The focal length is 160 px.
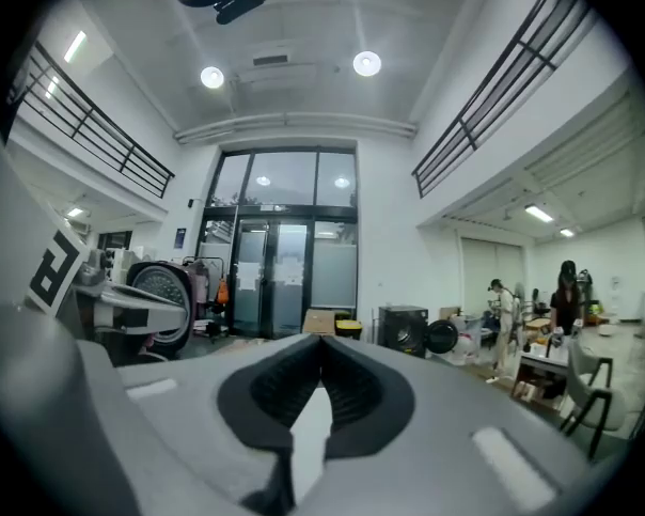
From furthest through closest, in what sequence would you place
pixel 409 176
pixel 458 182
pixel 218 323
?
1. pixel 409 176
2. pixel 218 323
3. pixel 458 182

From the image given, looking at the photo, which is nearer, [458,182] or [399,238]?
[458,182]

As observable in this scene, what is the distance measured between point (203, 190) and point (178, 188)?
0.767 metres

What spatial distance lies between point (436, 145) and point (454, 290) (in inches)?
112.32

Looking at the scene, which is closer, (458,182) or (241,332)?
(458,182)

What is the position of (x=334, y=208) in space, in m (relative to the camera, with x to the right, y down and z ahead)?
(0.252, -1.010, 3.222)

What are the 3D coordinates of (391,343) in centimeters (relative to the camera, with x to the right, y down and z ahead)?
(90.0, 112.3, 187.7)

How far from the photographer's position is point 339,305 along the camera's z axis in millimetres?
3030

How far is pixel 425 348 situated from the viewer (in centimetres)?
182.4

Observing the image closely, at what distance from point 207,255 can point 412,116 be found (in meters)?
5.576

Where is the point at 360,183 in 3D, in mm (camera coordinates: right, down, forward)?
(771, -1524, 3059)

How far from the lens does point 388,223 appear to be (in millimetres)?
2935

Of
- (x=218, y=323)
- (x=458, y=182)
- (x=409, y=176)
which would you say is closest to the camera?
(x=458, y=182)

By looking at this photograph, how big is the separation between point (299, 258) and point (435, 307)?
9.365ft

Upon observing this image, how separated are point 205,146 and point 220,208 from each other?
6.459 feet

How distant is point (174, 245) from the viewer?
2741mm

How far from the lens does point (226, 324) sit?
280.0 cm

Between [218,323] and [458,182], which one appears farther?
[218,323]

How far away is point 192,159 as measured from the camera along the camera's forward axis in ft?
10.092

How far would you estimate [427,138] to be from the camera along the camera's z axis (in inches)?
100.02

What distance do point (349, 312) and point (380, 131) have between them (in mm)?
4181

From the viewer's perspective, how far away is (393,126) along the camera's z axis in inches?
117.38

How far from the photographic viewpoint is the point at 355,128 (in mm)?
3160
